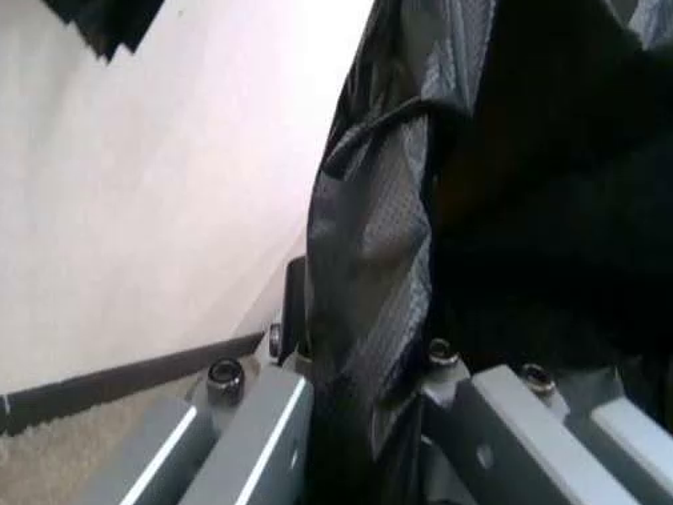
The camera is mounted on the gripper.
If I'm looking through this camera, how far away is point 40,327, in metres? Round it. Digits only.

0.48

Which is nearer to the camera, would you say: point 109,207 or point 193,160?

point 109,207

camera to point 204,20 distance pls
(in metres) Round it. Digits only.

0.47

How far would I have to move to get from point 252,21 to point 204,20 in a straight line, in metres? Round it. Digits only.

0.08

How far would I have to move to get from point 109,207 to point 148,101 in a straight line, in metres? Round it. Digits only.

0.11

